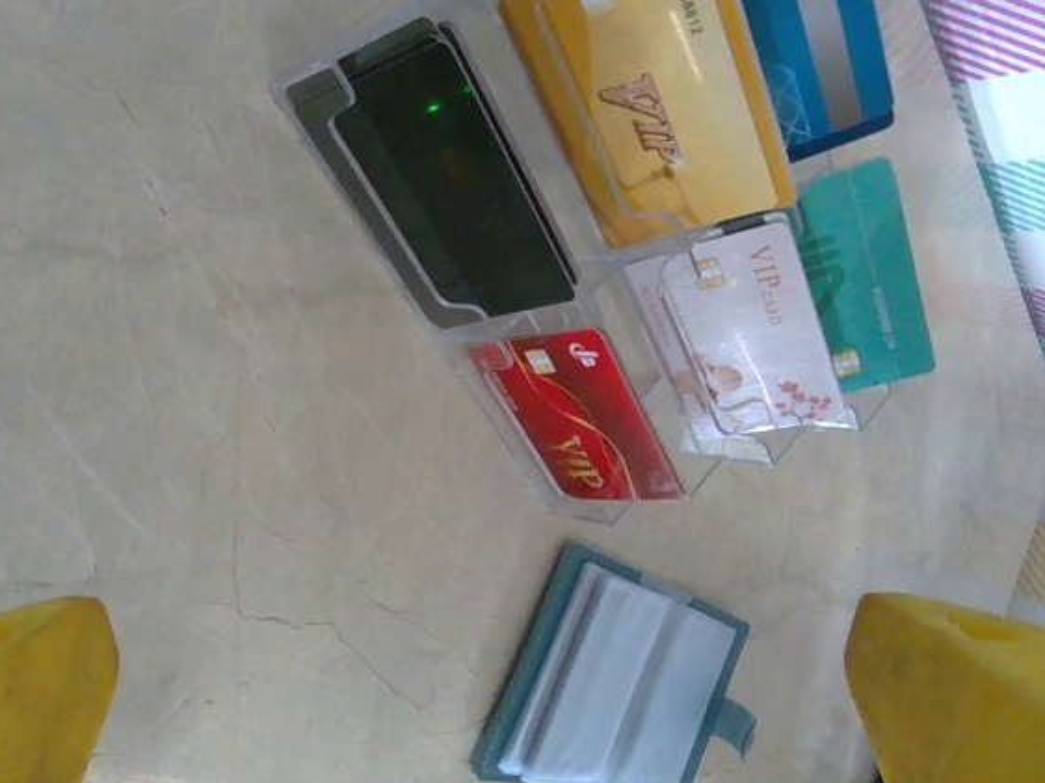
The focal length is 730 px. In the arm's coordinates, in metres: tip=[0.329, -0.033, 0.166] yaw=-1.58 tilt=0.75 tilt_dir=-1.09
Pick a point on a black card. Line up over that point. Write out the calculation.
Black card: pixel (456, 172)
Spot straight below the gripper: (145, 433)
Offset right in the picture: about 0.076 m
Offset up in the picture: about 0.073 m
Picture right, in the arm's axes = (cos(yaw), sin(yaw)) = (cos(-1.58), sin(-1.58)) = (-0.009, -1.000)
Picture up, in the arm's axes = (-sin(yaw), cos(yaw)) = (1.000, -0.009)
Move = offset right * picture right + offset up * picture up = 0.076 * (-0.009, -1.000) + 0.073 * (1.000, -0.009) = (0.072, -0.077) m
Target = tip + move = (0.329, -0.033) + (0.072, -0.077) = (0.401, -0.110) m
Distance to move = sqrt(0.072^2 + (-0.077)^2) = 0.105 m
Lined up before moving (within 0.02 m)? 0.105 >= 0.02, so no
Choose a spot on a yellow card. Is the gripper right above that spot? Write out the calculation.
Yellow card: pixel (661, 88)
Spot straight below the gripper: (145, 433)
Offset right in the picture: about 0.119 m
Offset up in the picture: about 0.095 m
Picture right, in the arm's axes = (cos(yaw), sin(yaw)) = (cos(-1.58), sin(-1.58)) = (-0.009, -1.000)
Picture up, in the arm's axes = (-sin(yaw), cos(yaw)) = (1.000, -0.009)
Move = offset right * picture right + offset up * picture up = 0.119 * (-0.009, -1.000) + 0.095 * (1.000, -0.009) = (0.094, -0.120) m
Target = tip + move = (0.329, -0.033) + (0.094, -0.120) = (0.423, -0.153) m
Distance to move = sqrt(0.094^2 + (-0.120)^2) = 0.152 m
Lined up (within 0.02 m)? 0.152 >= 0.02, so no
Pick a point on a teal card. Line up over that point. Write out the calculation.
Teal card: pixel (865, 274)
Spot straight below the gripper: (145, 433)
Offset right in the picture: about 0.200 m
Offset up in the picture: about 0.043 m
Picture right, in the arm's axes = (cos(yaw), sin(yaw)) = (cos(-1.58), sin(-1.58)) = (-0.009, -1.000)
Picture up, in the arm's axes = (-sin(yaw), cos(yaw)) = (1.000, -0.009)
Move = offset right * picture right + offset up * picture up = 0.200 * (-0.009, -1.000) + 0.043 * (1.000, -0.009) = (0.041, -0.200) m
Target = tip + move = (0.329, -0.033) + (0.041, -0.200) = (0.370, -0.233) m
Distance to move = sqrt(0.041^2 + (-0.200)^2) = 0.204 m
Lined up before moving (within 0.02 m)? 0.204 >= 0.02, so no
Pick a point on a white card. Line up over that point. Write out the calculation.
White card: pixel (753, 330)
Spot straight below the gripper: (145, 433)
Offset right in the picture: about 0.174 m
Offset up in the picture: about 0.024 m
Picture right, in the arm's axes = (cos(yaw), sin(yaw)) = (cos(-1.58), sin(-1.58)) = (-0.009, -1.000)
Picture up, in the arm's axes = (-sin(yaw), cos(yaw)) = (1.000, -0.009)
Move = offset right * picture right + offset up * picture up = 0.174 * (-0.009, -1.000) + 0.024 * (1.000, -0.009) = (0.022, -0.174) m
Target = tip + move = (0.329, -0.033) + (0.022, -0.174) = (0.351, -0.207) m
Distance to move = sqrt(0.022^2 + (-0.174)^2) = 0.175 m
Lined up before moving (within 0.02 m)? 0.175 >= 0.02, so no
